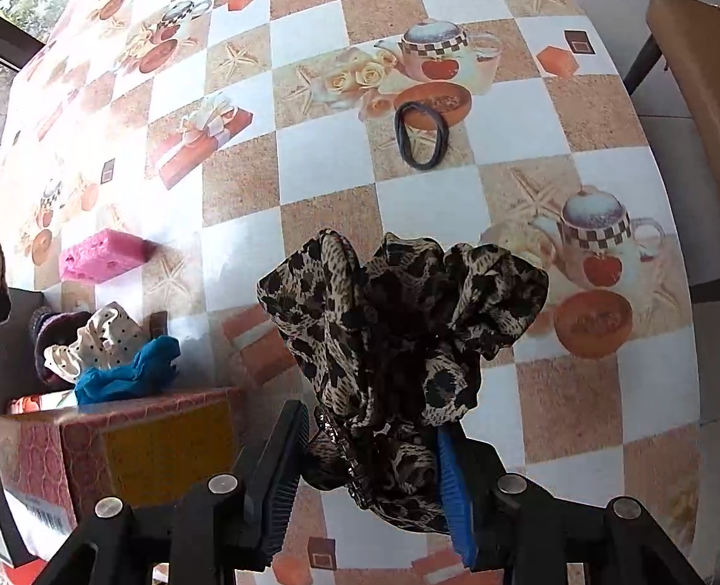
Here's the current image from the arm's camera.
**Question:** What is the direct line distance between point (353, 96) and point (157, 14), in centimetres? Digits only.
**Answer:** 31

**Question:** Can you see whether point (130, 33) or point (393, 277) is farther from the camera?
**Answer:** point (130, 33)

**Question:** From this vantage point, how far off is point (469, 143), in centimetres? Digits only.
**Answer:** 23

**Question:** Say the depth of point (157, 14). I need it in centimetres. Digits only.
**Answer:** 33

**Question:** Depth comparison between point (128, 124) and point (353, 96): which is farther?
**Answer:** point (128, 124)

